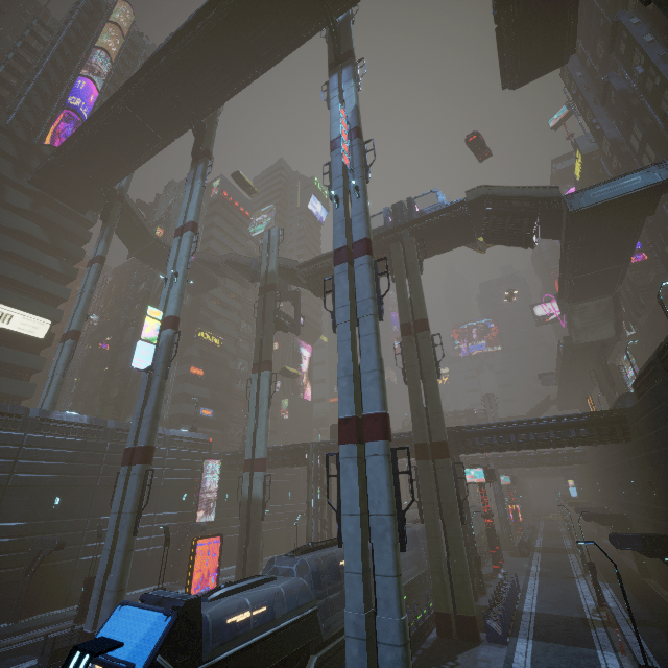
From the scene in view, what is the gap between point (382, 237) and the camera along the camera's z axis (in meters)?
32.8

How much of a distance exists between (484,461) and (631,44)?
51912 mm

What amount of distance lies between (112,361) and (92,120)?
30875 millimetres

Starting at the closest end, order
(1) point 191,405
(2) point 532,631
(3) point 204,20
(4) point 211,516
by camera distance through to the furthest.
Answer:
(2) point 532,631
(3) point 204,20
(4) point 211,516
(1) point 191,405

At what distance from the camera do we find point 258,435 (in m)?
29.9

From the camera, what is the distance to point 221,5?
84.9 ft

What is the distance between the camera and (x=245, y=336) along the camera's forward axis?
6562 cm

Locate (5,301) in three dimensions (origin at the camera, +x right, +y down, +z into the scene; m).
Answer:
(-34.71, -3.48, 35.31)

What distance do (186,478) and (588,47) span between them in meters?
70.5

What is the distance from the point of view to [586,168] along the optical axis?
51.6 metres

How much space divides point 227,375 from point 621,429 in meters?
51.6

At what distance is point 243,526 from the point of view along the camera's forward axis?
27.3 m

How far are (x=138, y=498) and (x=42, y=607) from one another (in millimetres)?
14993

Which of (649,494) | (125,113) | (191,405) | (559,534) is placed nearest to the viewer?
(649,494)

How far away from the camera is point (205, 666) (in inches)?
351

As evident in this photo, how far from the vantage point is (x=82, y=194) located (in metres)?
41.1

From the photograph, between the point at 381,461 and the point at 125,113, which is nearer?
the point at 381,461

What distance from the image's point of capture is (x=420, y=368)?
81.2 feet

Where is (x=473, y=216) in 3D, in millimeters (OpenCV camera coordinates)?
(12907, -10876, 30938)

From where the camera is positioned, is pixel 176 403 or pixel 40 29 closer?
pixel 176 403

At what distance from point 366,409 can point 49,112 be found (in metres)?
55.2

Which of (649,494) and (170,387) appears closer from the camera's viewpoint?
(649,494)

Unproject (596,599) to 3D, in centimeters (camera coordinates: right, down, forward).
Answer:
(1868, 1890, 2377)
